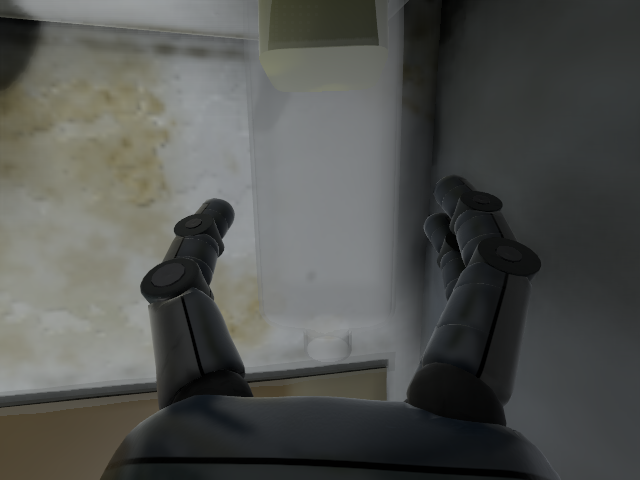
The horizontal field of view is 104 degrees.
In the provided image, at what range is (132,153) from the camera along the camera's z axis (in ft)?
0.477

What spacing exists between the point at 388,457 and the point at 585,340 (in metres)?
0.113

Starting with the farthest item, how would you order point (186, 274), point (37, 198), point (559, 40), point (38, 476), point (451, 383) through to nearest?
point (38, 476), point (37, 198), point (559, 40), point (186, 274), point (451, 383)

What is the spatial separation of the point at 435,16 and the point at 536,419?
235 millimetres

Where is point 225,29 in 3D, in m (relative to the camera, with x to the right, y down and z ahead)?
(-0.051, -0.113, 0.134)

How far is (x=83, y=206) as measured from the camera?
146mm

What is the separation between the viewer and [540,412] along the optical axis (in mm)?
114

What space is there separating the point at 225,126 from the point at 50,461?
246mm

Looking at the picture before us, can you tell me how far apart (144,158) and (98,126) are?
0.027 metres

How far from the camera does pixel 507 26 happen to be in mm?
119

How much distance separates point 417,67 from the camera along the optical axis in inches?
6.56

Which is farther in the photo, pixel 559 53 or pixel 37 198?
pixel 37 198

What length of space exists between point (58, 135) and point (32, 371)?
14.6 cm

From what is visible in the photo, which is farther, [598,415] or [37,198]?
[37,198]

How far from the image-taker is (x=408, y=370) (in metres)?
0.211

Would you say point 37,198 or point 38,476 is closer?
point 37,198

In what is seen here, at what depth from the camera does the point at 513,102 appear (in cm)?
11.8

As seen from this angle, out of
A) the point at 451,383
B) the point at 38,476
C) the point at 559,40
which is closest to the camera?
the point at 451,383

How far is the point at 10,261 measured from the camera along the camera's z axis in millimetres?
144

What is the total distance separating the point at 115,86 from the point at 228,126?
0.200 ft

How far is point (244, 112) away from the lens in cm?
15.2

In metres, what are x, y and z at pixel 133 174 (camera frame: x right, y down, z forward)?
(-0.110, -0.039, 0.147)

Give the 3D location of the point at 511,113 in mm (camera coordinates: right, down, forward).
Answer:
(92, -61, 120)
